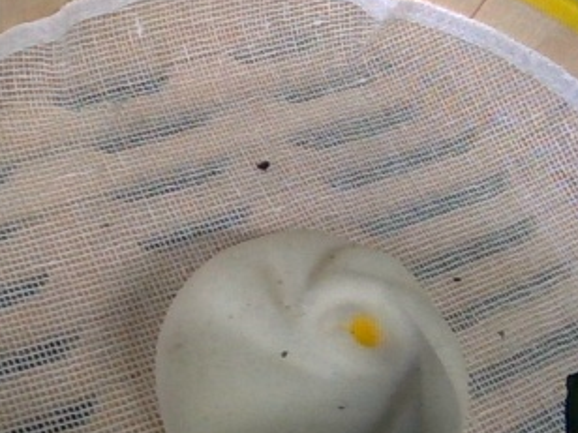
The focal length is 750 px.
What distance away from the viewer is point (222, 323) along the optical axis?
0.411 ft

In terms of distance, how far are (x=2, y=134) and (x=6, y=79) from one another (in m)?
0.01

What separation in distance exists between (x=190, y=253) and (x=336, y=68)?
0.07 meters

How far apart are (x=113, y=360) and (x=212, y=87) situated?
0.241ft

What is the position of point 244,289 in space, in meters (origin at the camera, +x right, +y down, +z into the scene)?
(-0.008, 0.013, 0.128)

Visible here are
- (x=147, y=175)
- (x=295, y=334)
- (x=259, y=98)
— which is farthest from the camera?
(x=259, y=98)

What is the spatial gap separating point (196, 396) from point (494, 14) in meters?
0.12

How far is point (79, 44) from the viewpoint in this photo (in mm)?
165

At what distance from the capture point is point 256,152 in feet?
0.59

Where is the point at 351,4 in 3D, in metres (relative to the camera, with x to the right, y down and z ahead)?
(0.015, -0.053, 0.192)

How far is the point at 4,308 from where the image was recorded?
14.0 cm

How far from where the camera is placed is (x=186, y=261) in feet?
0.52

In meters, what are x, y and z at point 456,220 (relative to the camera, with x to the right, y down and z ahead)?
(0.040, 0.001, 0.189)

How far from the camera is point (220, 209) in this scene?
6.62 inches

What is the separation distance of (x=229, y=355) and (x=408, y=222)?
76 millimetres

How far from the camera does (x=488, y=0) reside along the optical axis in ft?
0.62

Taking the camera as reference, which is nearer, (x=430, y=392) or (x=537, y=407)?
(x=430, y=392)

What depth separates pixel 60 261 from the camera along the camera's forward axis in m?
0.15

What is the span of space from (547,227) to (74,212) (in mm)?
117

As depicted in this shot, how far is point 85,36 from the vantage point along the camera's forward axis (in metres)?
0.17

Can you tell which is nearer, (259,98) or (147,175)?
(147,175)

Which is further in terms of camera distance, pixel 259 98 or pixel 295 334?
pixel 259 98

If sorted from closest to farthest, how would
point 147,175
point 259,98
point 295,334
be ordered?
1. point 295,334
2. point 147,175
3. point 259,98
